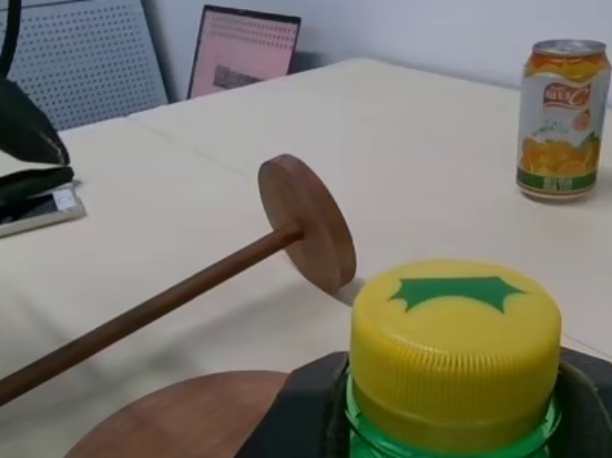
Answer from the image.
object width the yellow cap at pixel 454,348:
2.7 cm.
